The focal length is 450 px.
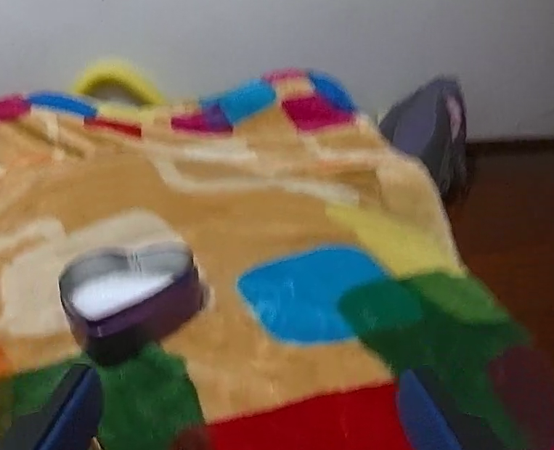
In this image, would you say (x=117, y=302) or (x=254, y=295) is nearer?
(x=117, y=302)

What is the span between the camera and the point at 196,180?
45.3 centimetres

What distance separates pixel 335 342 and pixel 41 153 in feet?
1.994

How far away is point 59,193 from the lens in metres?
0.437

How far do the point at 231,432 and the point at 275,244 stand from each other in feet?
0.579

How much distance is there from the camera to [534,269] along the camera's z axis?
46.83 inches

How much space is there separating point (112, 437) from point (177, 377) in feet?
0.169

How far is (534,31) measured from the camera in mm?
1480

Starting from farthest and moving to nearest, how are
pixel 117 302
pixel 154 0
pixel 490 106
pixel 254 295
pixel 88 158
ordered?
pixel 490 106
pixel 154 0
pixel 88 158
pixel 254 295
pixel 117 302

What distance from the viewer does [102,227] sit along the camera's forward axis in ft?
1.314

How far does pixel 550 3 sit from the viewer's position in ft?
4.640

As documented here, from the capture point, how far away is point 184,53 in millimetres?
1423

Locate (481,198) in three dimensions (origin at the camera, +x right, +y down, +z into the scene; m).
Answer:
(0.739, -0.104, 1.508)

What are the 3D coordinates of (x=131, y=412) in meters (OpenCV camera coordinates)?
(-0.080, 0.104, 0.225)

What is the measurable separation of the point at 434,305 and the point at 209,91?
1365 mm

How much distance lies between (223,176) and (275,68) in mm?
1135

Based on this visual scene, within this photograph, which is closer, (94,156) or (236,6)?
(94,156)

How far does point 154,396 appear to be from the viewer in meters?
0.233

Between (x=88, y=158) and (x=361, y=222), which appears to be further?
(x=88, y=158)

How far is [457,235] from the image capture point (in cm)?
134.7

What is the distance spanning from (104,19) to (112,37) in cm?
6.9

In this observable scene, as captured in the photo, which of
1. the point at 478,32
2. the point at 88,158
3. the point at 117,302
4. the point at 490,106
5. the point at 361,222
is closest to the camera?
the point at 117,302

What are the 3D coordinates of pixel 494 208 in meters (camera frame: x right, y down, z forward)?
(0.764, -0.067, 1.451)
